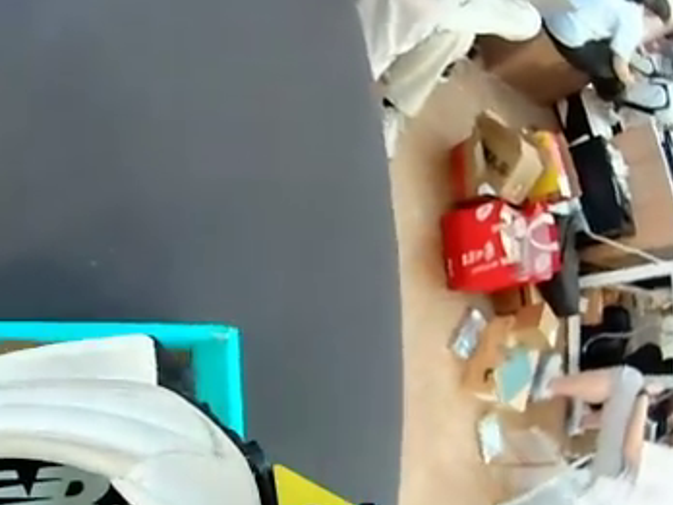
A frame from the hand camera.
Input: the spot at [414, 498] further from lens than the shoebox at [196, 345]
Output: yes
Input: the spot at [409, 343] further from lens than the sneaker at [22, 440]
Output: yes
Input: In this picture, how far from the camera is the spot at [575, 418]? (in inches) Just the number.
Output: 72.3
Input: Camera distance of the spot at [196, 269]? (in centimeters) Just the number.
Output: 36.7
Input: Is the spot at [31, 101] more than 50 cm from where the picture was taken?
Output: no
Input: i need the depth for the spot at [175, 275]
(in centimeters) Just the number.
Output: 35.7
